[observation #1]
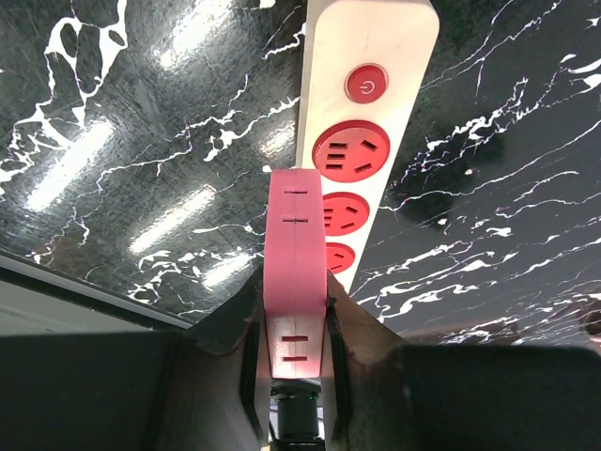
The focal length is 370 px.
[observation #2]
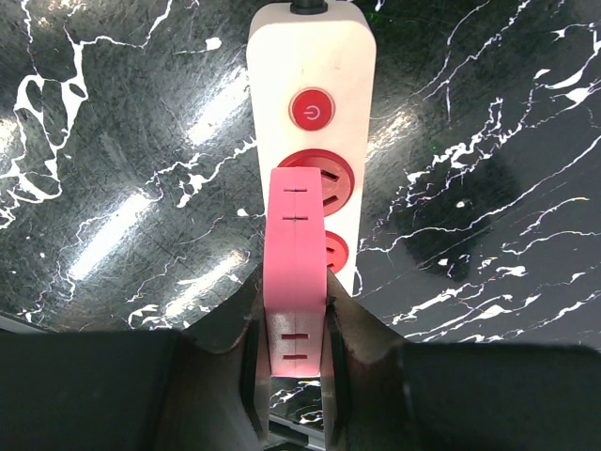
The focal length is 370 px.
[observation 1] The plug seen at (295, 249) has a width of 0.7 inches.
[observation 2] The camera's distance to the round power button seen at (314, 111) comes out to 5.5 inches.
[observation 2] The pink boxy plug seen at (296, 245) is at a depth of 3.9 inches.
